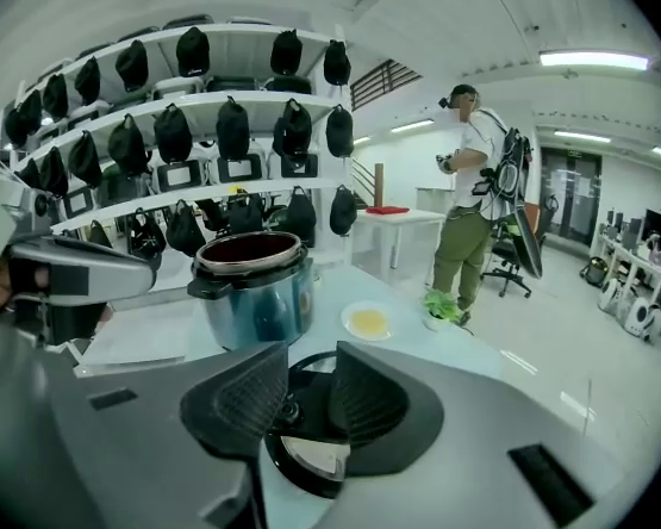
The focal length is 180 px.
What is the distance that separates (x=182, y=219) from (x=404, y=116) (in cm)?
491.4

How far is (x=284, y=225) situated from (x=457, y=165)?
3.722 ft

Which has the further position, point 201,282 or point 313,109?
point 313,109

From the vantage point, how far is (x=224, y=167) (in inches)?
29.65

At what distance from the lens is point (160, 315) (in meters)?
1.010

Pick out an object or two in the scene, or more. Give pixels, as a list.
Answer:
- lid (309, 456)

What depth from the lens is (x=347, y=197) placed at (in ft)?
2.875

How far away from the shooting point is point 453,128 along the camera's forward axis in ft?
9.276

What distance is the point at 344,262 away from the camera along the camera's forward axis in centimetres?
111.6

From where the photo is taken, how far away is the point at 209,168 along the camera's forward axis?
730 millimetres

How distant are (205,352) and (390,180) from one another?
505.6 cm

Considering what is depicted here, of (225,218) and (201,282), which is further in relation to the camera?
(225,218)

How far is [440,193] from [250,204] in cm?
408.8

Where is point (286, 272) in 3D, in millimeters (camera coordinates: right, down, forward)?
(-74, 14, 298)

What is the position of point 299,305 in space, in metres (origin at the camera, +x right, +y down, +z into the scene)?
(-0.058, 0.079, 0.338)

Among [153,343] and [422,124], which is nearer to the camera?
[153,343]

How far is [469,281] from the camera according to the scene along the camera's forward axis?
126.2 cm

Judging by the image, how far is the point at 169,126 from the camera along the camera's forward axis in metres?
0.390
